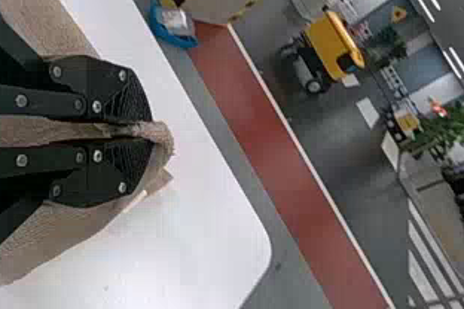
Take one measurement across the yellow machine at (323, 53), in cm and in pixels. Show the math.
Physical size ≈ 71.7 cm
Edge pixels: (306, 29), (340, 78)
Apparent size = √((340 − 306)² + (78 − 29)²) = 60 px
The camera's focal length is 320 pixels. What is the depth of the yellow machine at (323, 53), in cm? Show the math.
Depth = focal length × physical size ÷ apparent size = 320 × 71.7 ÷ 60 = 382.4 cm
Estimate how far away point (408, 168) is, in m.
7.128
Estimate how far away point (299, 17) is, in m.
6.190
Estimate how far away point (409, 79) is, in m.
13.784
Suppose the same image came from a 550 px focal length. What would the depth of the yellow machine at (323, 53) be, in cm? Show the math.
Depth = focal length × physical size ÷ apparent size = 550 × 71.7 ÷ 60 = 657.2 cm
